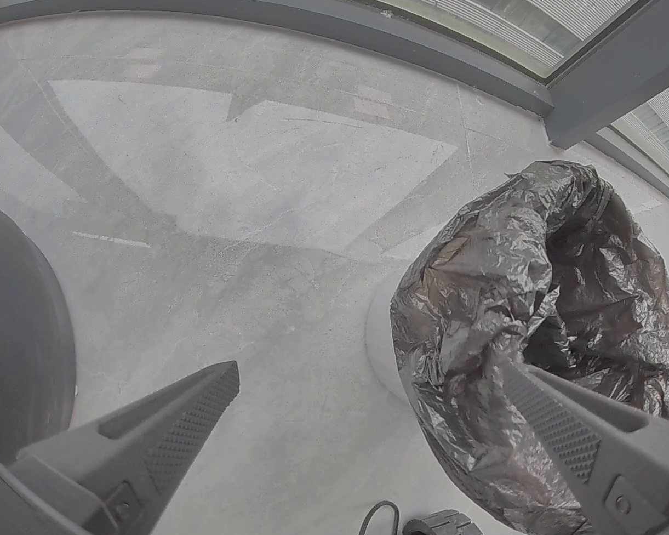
Figure out the depth difference between the spot at pixel [472, 131] and the closer spot at pixel [338, 451]

4.8 inches

If I'm looking through this camera, how far away is the spot at pixel [149, 259]?

11.6 inches

If I'm looking through this camera, how far away is the spot at pixel [222, 160]?

12.9 inches

Say how far the spot at pixel [222, 160] is from the spot at pixel [149, 259].

5.7 inches

Does the spot at pixel [154, 74] fall at a range of less than 30 inches from the camera? (yes/no)

yes

What's the range from the camera to the spot at pixel [229, 84]?

13.5 inches

Find the distance between the spot at pixel [177, 104] and the camera.

12.7 inches

Between the spot at pixel [338, 451] and the spot at pixel [229, 84], what's the distance?

19.4 inches

